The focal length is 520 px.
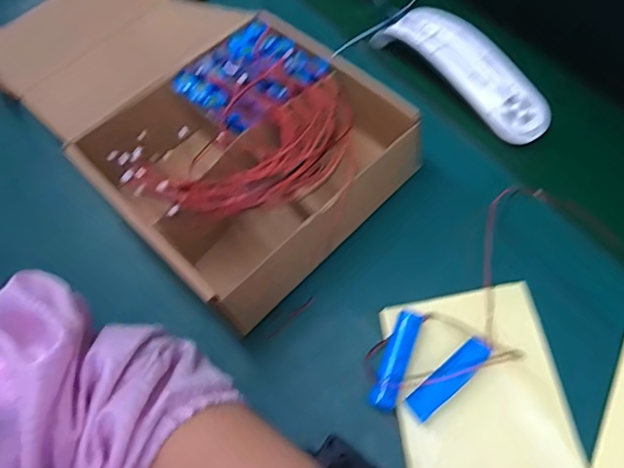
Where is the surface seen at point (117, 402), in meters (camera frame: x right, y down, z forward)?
(-0.096, 0.084, 0.286)

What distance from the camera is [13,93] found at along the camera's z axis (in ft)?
1.88

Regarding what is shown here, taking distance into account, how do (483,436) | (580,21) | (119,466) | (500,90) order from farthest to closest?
1. (580,21)
2. (500,90)
3. (483,436)
4. (119,466)

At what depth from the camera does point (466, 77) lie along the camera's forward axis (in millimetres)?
452

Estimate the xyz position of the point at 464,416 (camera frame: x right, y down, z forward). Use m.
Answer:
(0.105, 0.123, 0.352)

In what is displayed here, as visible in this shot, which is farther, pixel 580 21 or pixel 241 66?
pixel 580 21

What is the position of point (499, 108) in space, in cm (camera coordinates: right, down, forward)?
(16.6, -11.1, 43.3)

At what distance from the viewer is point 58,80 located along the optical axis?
572 mm

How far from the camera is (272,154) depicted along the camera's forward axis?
1.238 ft

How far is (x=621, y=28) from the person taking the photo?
64.3 cm

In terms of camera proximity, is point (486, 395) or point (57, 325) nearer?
point (57, 325)

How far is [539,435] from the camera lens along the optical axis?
0.34m

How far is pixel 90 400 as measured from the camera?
0.960 feet

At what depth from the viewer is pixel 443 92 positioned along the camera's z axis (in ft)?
1.68

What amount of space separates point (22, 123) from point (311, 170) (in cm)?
35.6

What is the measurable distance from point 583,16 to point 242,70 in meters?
0.51

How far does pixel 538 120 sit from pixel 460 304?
7.28 inches

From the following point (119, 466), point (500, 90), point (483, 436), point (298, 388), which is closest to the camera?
point (119, 466)

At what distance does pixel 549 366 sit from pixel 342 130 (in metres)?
0.22

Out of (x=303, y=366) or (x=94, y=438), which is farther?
(x=303, y=366)

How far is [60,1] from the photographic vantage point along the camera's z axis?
0.58 metres

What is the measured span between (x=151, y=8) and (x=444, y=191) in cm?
40.5

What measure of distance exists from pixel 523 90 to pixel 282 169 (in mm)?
235
